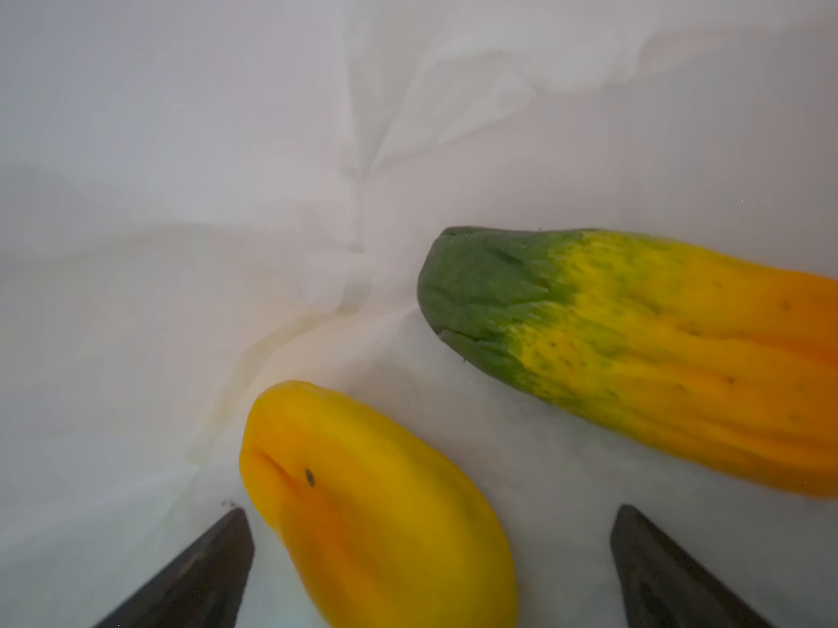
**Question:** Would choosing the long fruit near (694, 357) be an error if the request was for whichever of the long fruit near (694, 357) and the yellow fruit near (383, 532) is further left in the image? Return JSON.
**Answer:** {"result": "yes"}

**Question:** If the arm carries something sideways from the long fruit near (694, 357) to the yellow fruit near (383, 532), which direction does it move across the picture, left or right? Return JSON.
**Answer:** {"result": "left"}

